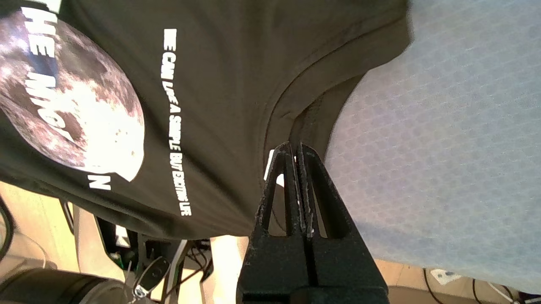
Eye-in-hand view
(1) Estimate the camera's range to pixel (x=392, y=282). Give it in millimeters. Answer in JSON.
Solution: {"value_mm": 925}
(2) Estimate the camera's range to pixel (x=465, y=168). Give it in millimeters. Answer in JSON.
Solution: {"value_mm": 175}
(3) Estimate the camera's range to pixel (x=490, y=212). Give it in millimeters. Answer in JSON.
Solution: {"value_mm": 183}
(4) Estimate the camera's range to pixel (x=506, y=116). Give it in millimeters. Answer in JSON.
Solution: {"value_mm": 158}
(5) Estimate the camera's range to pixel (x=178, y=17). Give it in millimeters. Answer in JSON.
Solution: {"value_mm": 164}
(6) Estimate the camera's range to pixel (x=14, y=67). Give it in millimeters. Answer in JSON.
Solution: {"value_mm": 174}
